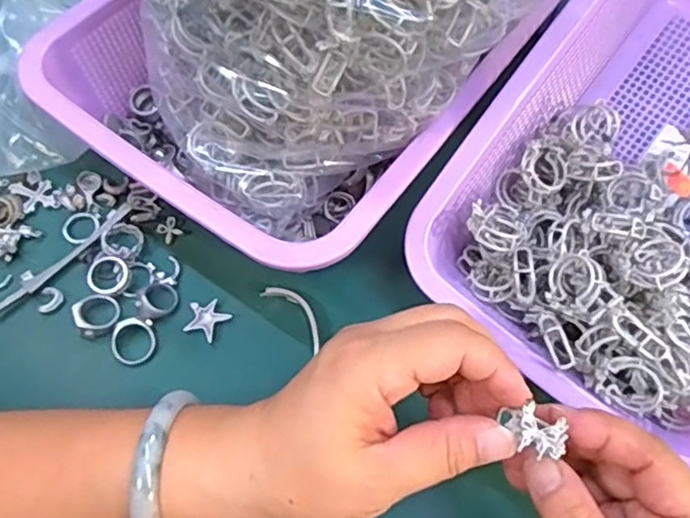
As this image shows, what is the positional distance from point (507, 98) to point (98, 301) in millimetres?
254

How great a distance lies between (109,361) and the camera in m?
0.346

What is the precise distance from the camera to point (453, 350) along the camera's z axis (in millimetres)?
232

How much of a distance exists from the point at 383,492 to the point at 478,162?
17.9 cm

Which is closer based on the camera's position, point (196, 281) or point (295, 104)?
point (295, 104)

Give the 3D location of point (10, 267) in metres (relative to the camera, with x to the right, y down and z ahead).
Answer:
(-0.196, 0.005, 0.367)

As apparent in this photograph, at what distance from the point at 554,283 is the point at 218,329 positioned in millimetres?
186

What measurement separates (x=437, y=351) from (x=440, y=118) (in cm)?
15.0

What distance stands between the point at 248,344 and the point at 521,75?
21.3 cm

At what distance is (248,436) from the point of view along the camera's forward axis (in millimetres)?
243

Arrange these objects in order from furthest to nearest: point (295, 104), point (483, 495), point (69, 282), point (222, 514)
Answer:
point (69, 282) → point (483, 495) → point (295, 104) → point (222, 514)

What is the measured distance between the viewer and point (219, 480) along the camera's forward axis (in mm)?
240

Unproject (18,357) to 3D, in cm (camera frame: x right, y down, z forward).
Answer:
(-18.0, 5.4, 34.8)

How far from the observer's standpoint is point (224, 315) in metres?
0.362

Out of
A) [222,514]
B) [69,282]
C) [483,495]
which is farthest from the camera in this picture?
[69,282]

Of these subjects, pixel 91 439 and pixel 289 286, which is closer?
pixel 91 439

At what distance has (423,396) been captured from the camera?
0.941 ft

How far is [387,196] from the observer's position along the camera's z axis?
31.2 cm

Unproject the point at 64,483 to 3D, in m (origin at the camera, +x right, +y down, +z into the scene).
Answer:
(-0.111, 0.088, 0.250)

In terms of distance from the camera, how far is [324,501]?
23.2cm

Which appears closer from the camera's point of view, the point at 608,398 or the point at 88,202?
the point at 608,398

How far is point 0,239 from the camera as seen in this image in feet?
1.213

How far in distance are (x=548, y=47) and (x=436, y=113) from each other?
7.2cm
